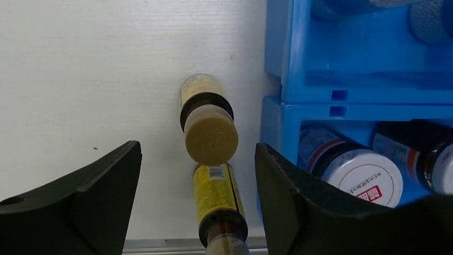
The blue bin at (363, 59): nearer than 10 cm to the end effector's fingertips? No
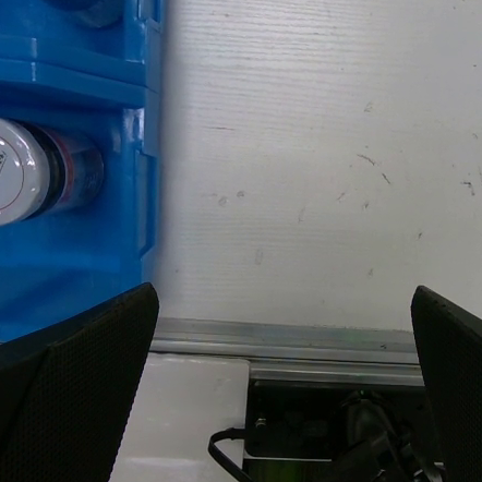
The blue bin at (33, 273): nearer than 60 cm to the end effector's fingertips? Yes
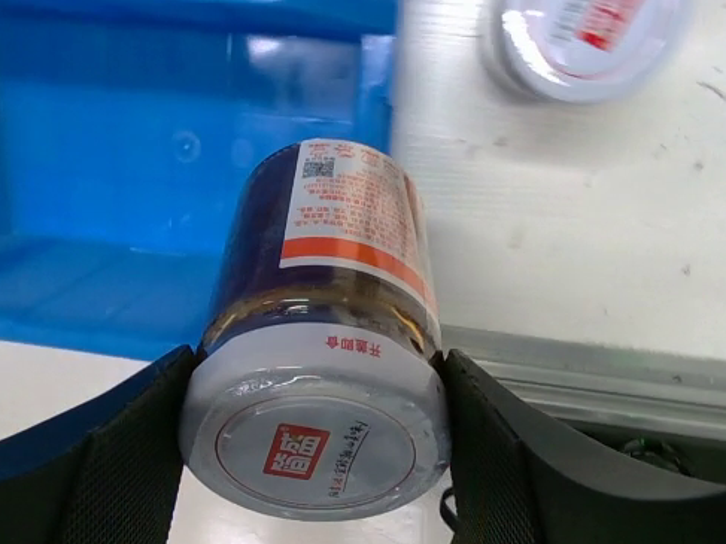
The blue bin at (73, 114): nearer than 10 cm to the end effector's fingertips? No
